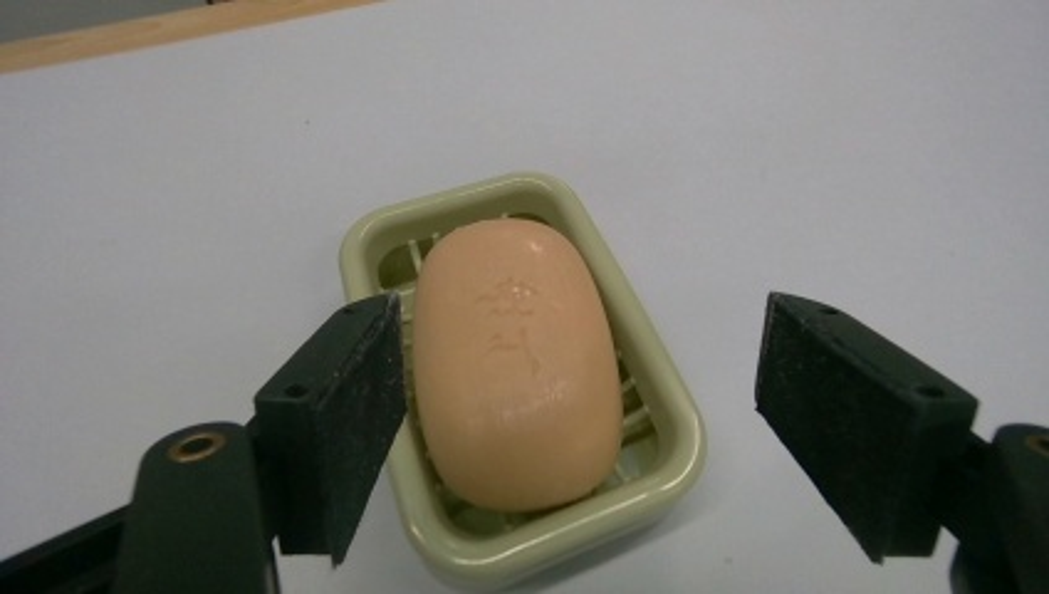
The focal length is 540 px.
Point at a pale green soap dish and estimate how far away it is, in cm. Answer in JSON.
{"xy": [483, 548], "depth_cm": 13.2}
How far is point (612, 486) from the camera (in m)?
0.154
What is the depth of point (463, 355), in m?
0.139
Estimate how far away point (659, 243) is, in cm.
21.8
